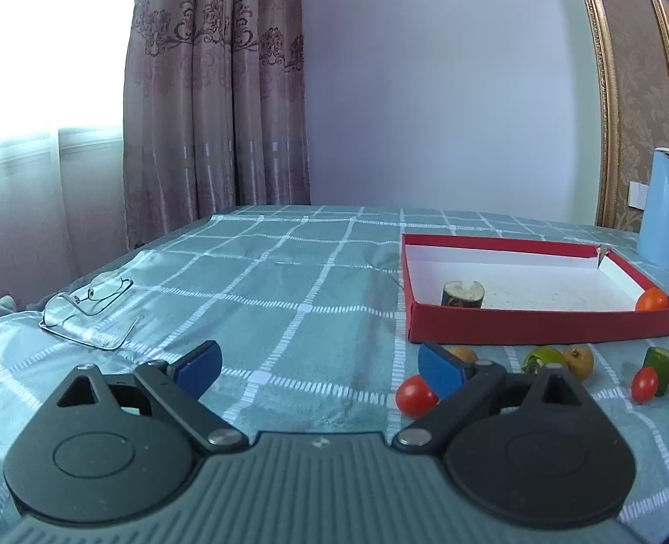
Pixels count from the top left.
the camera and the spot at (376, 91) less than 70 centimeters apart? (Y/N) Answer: N
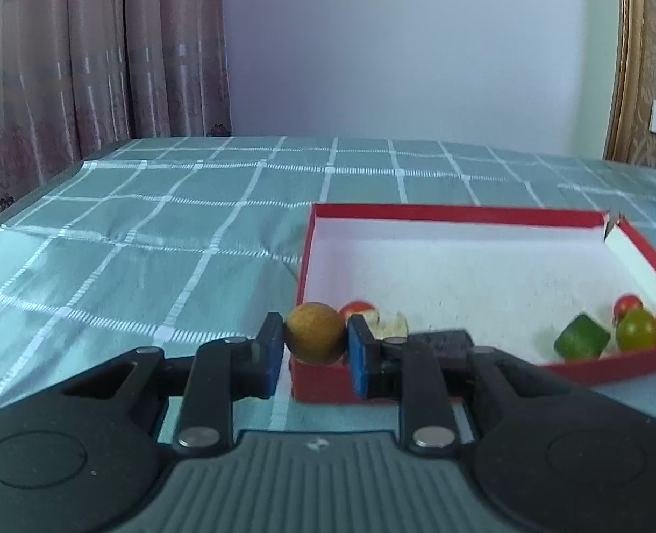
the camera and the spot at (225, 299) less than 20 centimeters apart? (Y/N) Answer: N
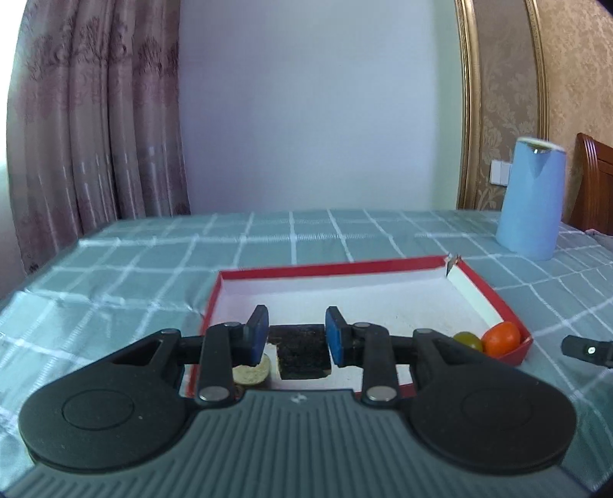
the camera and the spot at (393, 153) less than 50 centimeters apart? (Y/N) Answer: N
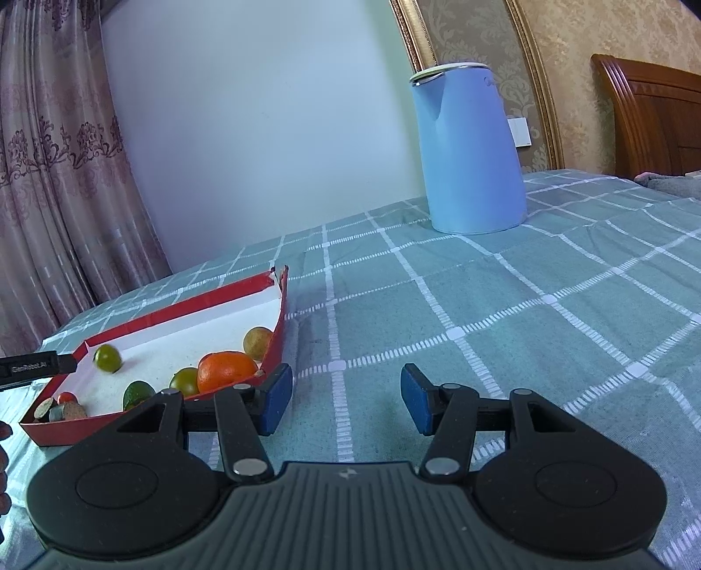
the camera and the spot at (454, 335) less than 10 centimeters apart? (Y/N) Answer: N
